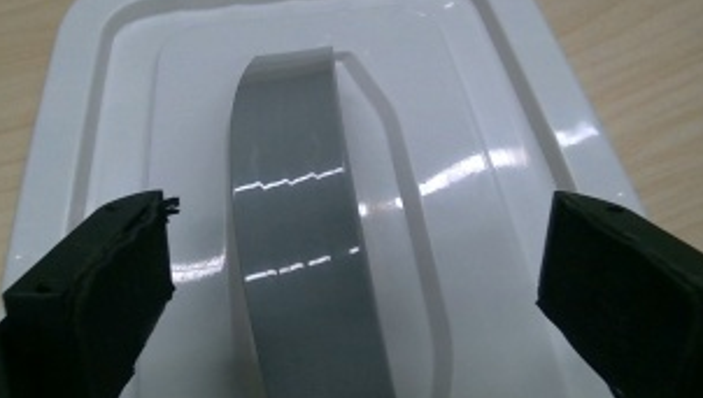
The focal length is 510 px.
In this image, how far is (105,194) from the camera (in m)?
0.146

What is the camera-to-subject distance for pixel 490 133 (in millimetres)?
161

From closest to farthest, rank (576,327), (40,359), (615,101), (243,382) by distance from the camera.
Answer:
1. (40,359)
2. (576,327)
3. (243,382)
4. (615,101)

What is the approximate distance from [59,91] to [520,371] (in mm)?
160

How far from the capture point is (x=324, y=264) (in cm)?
9.6

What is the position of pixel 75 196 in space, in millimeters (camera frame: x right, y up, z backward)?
(-81, 1, -142)

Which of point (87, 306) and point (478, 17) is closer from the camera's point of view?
point (87, 306)

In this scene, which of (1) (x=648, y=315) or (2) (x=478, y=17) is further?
(2) (x=478, y=17)

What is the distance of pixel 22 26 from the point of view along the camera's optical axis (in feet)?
0.599

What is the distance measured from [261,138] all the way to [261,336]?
0.131 ft

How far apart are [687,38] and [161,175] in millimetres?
193

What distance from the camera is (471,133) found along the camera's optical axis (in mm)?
161

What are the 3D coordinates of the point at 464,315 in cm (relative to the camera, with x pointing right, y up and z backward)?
(2.9, -3.0, -13.2)

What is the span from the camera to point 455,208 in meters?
0.148

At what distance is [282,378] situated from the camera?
0.095 meters

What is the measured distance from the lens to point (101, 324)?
0.218 feet

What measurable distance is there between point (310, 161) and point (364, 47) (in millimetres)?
87

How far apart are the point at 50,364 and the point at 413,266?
0.313ft

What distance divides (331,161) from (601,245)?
5.0 cm

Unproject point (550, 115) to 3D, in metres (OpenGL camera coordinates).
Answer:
(0.062, 0.026, -0.163)

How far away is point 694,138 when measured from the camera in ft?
0.557

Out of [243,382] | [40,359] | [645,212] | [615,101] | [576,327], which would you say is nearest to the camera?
[40,359]
